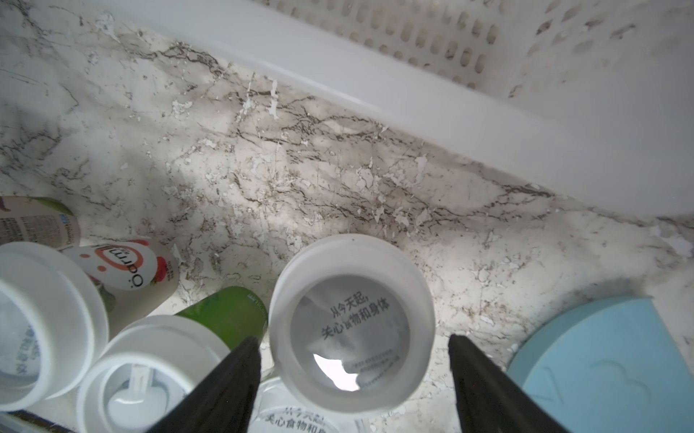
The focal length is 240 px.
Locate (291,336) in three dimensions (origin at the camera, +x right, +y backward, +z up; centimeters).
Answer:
(-2.3, -9.7, -4.5)

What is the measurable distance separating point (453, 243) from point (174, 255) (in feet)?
0.660

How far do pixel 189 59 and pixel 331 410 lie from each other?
204mm

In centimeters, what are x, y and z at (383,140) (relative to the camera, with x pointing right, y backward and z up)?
(2.3, -15.9, 4.6)

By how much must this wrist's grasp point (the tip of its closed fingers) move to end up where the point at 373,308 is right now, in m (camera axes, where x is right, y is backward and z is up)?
(0.009, -0.001, 0.016)

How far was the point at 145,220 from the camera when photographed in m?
0.177

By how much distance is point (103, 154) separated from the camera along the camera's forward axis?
0.563 ft

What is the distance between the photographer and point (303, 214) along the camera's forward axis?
169 mm

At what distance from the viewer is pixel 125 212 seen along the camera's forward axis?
17.7 centimetres

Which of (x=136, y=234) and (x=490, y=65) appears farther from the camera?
(x=136, y=234)

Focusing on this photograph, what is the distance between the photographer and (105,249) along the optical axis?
14.2 cm

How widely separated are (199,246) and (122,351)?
83 millimetres

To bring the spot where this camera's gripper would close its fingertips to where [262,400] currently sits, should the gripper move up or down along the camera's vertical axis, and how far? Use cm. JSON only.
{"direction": "down", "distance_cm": 3.6}

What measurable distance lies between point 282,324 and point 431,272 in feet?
0.366

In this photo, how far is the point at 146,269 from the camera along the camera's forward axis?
0.503ft

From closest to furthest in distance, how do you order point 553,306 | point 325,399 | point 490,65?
point 325,399 → point 490,65 → point 553,306

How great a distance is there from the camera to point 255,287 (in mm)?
179

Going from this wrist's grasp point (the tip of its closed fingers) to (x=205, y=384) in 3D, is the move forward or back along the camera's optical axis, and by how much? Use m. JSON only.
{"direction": "back", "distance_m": 0.024}

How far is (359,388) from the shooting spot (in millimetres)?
100

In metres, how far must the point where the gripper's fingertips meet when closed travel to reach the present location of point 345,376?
0.013

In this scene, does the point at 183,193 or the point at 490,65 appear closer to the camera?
the point at 490,65

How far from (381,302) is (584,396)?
0.631ft

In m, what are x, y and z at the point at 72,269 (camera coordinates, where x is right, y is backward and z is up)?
(-0.128, -0.113, -0.024)

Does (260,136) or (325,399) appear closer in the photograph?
(325,399)

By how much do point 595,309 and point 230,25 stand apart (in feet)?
0.747

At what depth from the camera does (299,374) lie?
3.85 inches

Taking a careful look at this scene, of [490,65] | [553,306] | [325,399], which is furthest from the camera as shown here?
[553,306]
